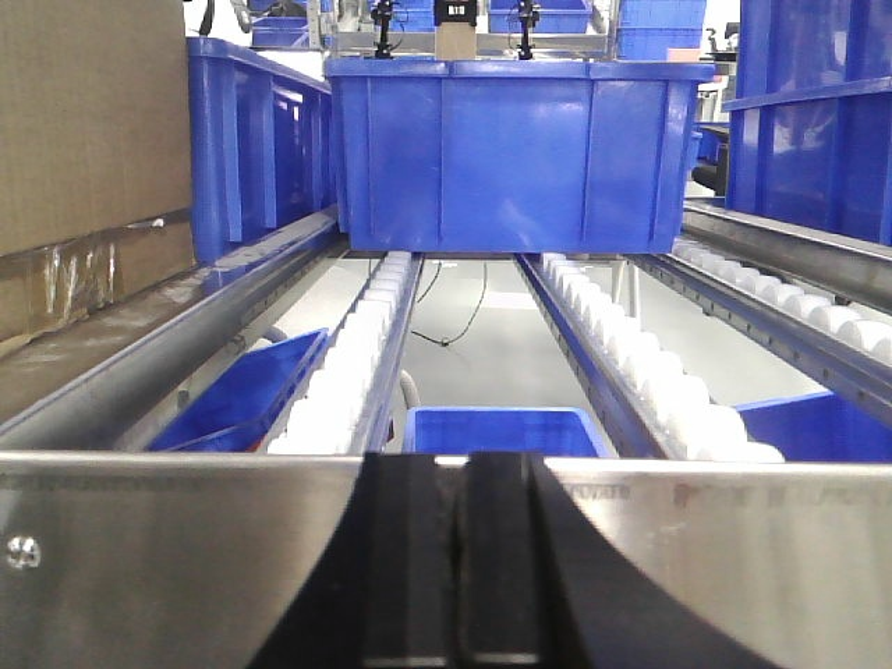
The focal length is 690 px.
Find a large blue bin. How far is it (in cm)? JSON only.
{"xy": [516, 155], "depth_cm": 64.9}
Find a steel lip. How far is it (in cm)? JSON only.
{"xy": [169, 559], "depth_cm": 18.1}
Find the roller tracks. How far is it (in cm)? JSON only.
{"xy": [356, 363], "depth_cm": 35.7}
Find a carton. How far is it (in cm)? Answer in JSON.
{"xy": [91, 155], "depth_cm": 38.7}
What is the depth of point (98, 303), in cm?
39.3
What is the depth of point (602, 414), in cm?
36.9
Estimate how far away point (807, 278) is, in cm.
62.5
